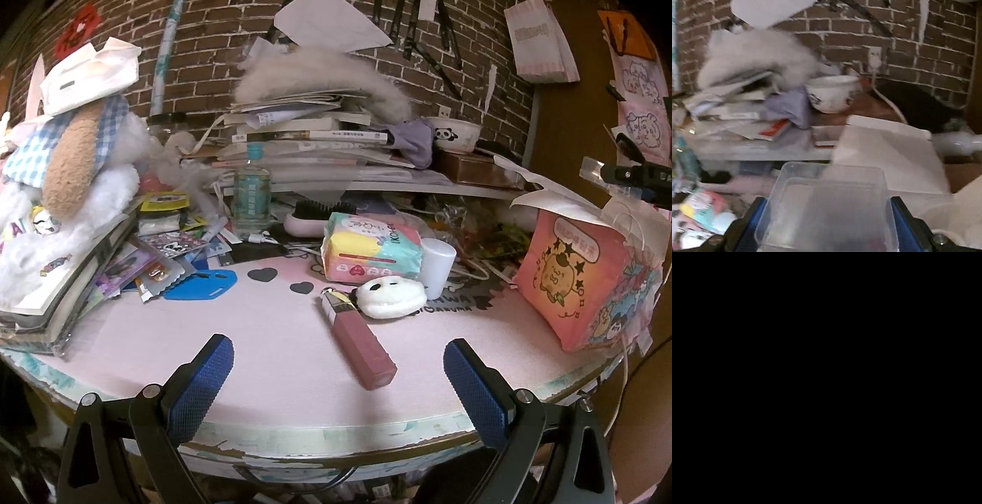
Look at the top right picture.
<question>Identify the one closer to the camera: the spot at pixel (726, 221) or the spot at pixel (695, 137).</question>
<answer>The spot at pixel (726, 221).</answer>
<question>Relative to the camera, is the spot at pixel (848, 25) farther off than the spot at pixel (848, 248)? Return a boolean.</question>
<answer>True</answer>
<question>What's the camera's distance to the spot at pixel (916, 135)?</question>
<answer>30 centimeters.</answer>
